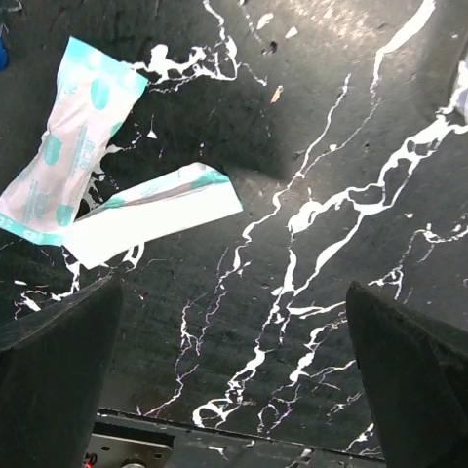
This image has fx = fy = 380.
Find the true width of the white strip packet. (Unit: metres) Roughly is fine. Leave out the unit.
0.03
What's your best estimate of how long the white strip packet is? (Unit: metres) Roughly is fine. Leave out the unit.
0.08
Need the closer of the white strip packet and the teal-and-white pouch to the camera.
teal-and-white pouch
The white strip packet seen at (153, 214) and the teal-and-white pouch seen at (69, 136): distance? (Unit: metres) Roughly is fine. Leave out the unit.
0.05
